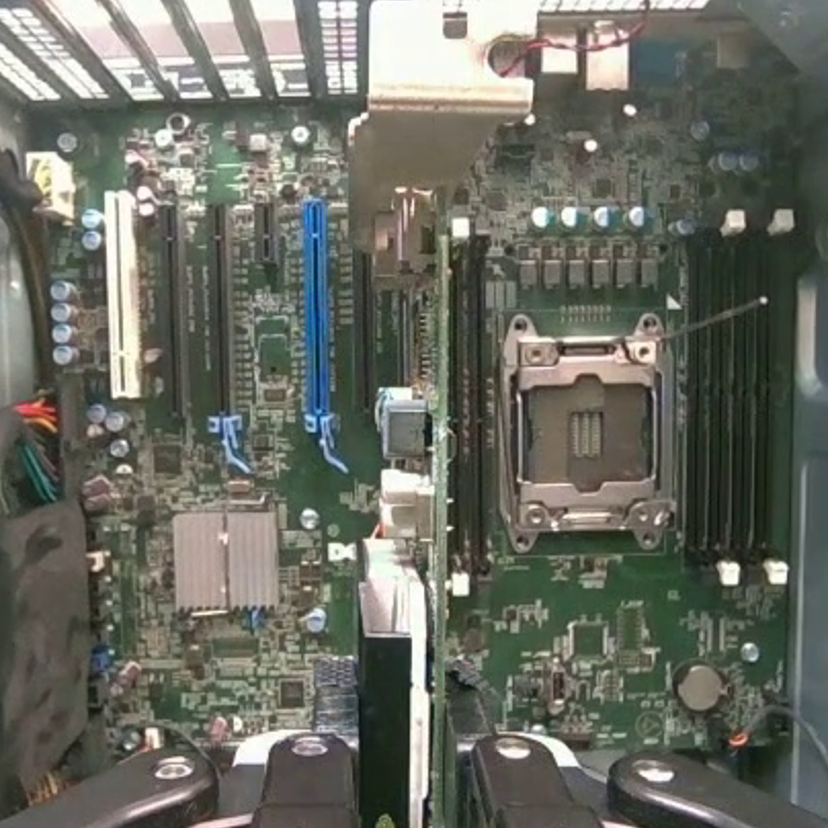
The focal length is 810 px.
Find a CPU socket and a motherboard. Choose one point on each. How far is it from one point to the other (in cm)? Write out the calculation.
CPU socket: pixel (587, 415), depth: about 34.9 cm
Motherboard: pixel (249, 371), depth: about 35.1 cm
Difference across the image: about 14.8 cm
Depth difference = 35.1 - 34.9 = 0.2 cm
Straight-line distance = sqrt(difference across the image^2 + depth difference^2) = sqrt(14.8^2 + 0.2^2) = 14.8 cm
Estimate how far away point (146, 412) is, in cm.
35.1
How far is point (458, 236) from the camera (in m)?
0.328
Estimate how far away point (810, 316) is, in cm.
34.3
